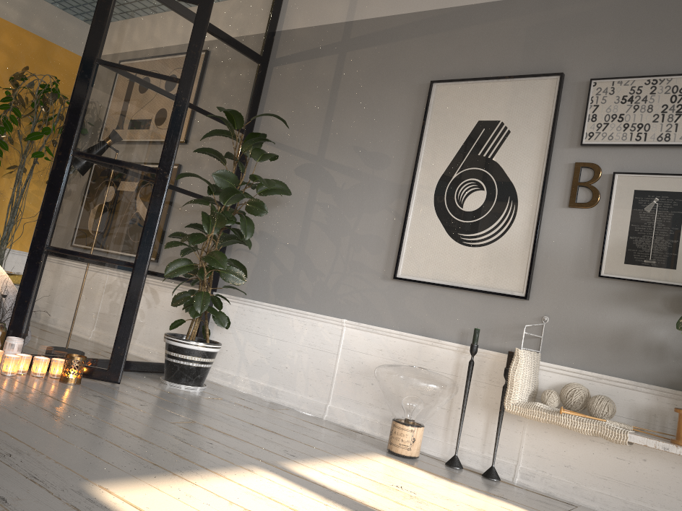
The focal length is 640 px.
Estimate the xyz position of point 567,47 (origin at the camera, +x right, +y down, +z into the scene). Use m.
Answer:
(1.23, -1.14, 3.42)

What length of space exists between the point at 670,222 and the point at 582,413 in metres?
0.98

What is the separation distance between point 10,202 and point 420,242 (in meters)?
3.89

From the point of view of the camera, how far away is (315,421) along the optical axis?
3702 millimetres

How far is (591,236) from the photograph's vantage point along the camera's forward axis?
3.17 meters

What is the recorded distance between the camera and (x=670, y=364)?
9.44ft

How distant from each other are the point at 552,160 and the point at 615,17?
0.82 m

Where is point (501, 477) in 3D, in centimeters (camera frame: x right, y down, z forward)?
(79, 108, 319)

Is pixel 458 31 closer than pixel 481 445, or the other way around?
pixel 481 445

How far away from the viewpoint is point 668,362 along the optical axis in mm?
2883

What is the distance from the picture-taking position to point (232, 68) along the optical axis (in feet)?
14.8

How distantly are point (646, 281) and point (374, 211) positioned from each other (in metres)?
1.61

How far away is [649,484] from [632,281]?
89 cm

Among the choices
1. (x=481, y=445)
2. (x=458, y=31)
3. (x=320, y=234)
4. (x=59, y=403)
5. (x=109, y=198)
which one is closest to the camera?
(x=59, y=403)

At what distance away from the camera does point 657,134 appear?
3057 millimetres

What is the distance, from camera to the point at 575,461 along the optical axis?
3.04 meters

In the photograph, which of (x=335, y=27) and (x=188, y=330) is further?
(x=335, y=27)

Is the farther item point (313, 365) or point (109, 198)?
point (313, 365)

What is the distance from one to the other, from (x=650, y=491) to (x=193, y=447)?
1.96m

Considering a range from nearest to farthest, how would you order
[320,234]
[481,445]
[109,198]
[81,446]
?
1. [81,446]
2. [481,445]
3. [109,198]
4. [320,234]

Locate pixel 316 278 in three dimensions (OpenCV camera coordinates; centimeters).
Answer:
(-16, 14, 413)

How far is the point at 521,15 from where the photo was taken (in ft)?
11.9

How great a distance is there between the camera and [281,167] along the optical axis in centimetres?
449
